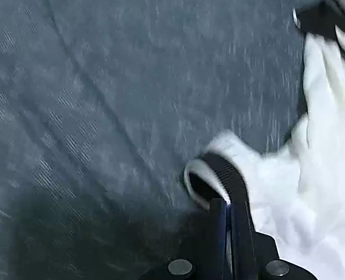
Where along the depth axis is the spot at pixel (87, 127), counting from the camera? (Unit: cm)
Roughly 15.5 cm.
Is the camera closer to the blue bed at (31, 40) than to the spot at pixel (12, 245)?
No
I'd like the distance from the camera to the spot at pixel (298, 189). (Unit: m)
Roughly 0.175 m from the viewpoint.
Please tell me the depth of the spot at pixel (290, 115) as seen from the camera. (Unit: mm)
That's 212 mm.
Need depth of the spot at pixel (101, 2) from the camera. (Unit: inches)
It's about 7.5 in away.
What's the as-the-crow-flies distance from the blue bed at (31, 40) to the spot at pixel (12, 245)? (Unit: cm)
It comes to 11.6 cm.
